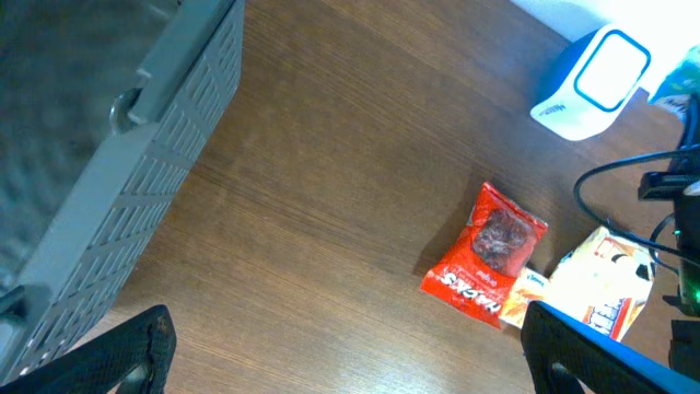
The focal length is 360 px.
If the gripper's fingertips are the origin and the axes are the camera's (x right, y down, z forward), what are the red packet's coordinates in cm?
(15.1, 7.0, 35.1)

